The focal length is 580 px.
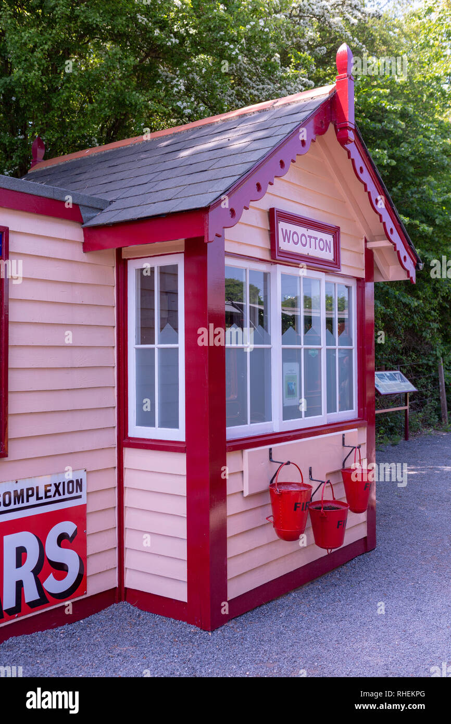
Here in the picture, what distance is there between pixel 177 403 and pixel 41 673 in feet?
6.16

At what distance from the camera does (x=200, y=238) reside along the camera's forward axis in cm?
394

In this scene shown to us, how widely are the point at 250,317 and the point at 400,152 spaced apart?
8.70 metres

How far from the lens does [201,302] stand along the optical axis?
13.0 feet

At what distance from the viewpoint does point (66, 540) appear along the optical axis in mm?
4023

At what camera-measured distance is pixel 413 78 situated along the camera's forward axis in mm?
13000

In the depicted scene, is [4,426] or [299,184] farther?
[299,184]

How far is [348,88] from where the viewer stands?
4715 mm

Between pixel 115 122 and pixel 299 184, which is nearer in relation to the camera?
pixel 299 184

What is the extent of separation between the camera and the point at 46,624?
12.8ft

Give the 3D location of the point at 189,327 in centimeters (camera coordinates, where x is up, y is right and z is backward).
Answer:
(24, -25, -406)

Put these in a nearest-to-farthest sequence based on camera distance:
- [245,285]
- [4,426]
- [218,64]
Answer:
[4,426] < [245,285] < [218,64]

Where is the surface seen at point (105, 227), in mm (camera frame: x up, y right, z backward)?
(956, -852, -4109)

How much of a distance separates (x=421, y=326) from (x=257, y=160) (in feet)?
38.3

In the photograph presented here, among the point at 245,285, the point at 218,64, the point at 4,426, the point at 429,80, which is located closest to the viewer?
the point at 4,426

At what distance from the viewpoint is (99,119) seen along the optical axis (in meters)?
9.85

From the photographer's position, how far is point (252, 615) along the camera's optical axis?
4.28m

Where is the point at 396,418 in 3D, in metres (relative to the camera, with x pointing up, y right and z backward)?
(-1.33, 4.03, -13.63)

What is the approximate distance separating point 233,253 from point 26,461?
207cm

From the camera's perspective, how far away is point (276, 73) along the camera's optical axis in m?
11.4

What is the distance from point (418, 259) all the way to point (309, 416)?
94.4 inches

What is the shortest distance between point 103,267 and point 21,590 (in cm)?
232

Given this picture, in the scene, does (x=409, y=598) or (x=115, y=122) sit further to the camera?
(x=115, y=122)
